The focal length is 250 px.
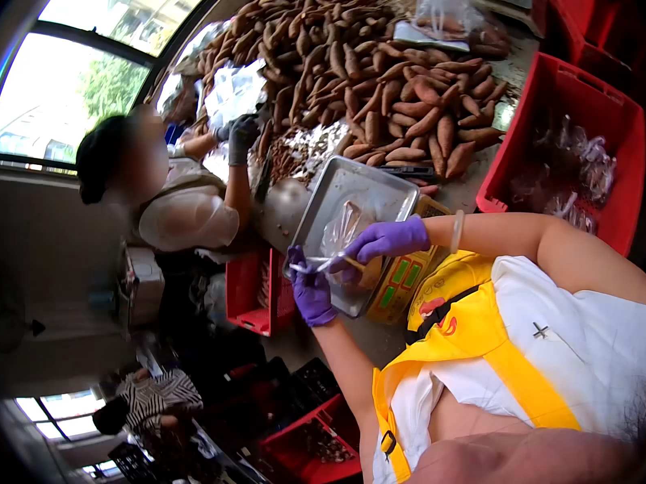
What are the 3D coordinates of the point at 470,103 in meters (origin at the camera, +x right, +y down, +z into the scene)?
(0.372, -0.358, 0.480)

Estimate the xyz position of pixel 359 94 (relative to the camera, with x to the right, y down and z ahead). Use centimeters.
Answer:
(9.8, -43.0, 62.4)

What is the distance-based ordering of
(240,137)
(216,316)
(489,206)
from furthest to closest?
(216,316)
(240,137)
(489,206)

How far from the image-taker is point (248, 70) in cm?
75.3

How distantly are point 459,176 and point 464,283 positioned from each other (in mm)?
332

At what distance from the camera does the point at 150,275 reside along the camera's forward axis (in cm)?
152.6

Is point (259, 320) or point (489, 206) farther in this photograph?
point (259, 320)

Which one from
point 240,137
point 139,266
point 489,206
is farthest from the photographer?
point 139,266

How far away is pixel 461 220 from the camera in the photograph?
32.9cm

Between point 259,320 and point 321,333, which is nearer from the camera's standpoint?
point 321,333

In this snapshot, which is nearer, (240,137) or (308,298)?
(308,298)

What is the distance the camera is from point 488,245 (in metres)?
0.31

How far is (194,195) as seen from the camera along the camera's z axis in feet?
1.99

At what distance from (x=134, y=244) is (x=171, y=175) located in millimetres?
1418

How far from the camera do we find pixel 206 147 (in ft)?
2.56

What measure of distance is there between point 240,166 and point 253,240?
121.7 centimetres

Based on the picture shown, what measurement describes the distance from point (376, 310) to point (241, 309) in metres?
1.51

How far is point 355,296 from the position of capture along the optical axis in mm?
607

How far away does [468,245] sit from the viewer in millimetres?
330

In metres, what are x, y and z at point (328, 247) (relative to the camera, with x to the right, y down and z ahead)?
(0.010, 0.011, 0.490)

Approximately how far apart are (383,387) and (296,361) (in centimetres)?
195.9

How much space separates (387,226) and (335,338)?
0.799 ft

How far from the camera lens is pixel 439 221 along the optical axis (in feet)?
1.11
